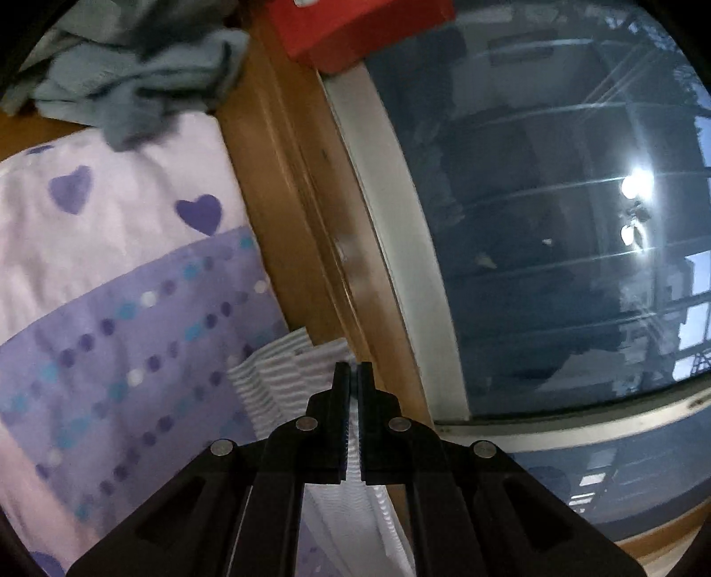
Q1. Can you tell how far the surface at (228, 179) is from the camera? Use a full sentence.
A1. From where the picture was taken, the surface at (228, 179) is about 22.0 centimetres away.

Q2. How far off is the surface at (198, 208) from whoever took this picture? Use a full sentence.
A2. The z-distance from the camera to the surface at (198, 208) is 19.5 centimetres.

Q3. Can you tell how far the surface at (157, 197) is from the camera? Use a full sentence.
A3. The estimated depth of the surface at (157, 197) from the camera is 16.3 centimetres.

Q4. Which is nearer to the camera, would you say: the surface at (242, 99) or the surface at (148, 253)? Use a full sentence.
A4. Between the surface at (148, 253) and the surface at (242, 99), the nearer to the camera turns out to be the surface at (148, 253).

